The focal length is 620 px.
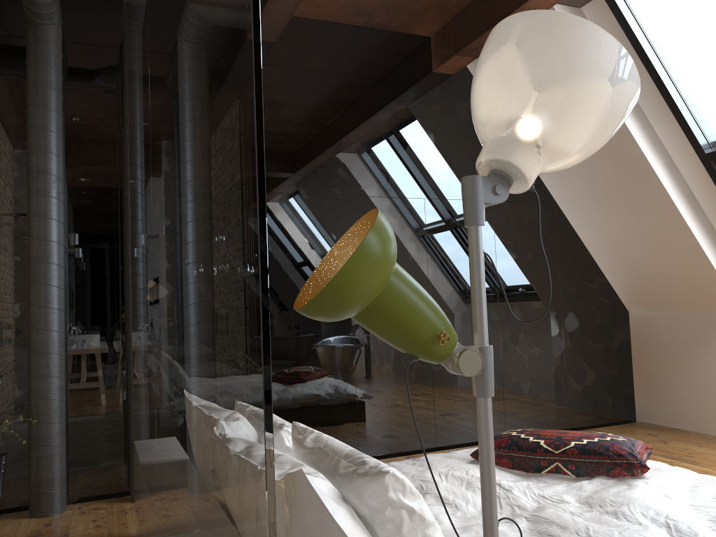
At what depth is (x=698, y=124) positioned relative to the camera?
4333mm

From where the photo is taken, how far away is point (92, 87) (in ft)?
13.5

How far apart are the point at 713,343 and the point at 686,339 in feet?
0.80

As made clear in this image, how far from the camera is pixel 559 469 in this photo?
2676 millimetres

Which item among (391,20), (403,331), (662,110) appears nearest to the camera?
(403,331)

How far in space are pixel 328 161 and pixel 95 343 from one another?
6.86 feet

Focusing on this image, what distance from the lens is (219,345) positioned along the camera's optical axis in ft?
2.95

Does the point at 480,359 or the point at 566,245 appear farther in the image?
the point at 566,245

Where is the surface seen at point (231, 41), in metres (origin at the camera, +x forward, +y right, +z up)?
(0.79, -0.16, 0.29)

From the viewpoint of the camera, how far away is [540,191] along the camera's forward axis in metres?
5.48

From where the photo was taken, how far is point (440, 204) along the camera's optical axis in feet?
16.7

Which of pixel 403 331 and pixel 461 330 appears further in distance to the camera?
pixel 461 330

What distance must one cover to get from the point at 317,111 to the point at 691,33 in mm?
2573

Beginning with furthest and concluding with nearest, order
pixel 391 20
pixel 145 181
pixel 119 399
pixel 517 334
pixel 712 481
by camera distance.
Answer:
1. pixel 517 334
2. pixel 391 20
3. pixel 119 399
4. pixel 712 481
5. pixel 145 181

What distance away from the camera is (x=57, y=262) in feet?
12.3

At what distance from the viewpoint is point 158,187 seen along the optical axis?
1760 millimetres

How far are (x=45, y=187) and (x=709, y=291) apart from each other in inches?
190

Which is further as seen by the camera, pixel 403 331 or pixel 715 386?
pixel 715 386

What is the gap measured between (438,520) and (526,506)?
17.3 inches

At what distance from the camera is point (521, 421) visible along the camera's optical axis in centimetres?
522

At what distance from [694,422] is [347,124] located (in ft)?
12.3

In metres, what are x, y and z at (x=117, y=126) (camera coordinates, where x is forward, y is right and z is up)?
(4.15, -1.61, 0.95)

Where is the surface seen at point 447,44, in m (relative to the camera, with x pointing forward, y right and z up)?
(4.91, 0.71, 1.77)
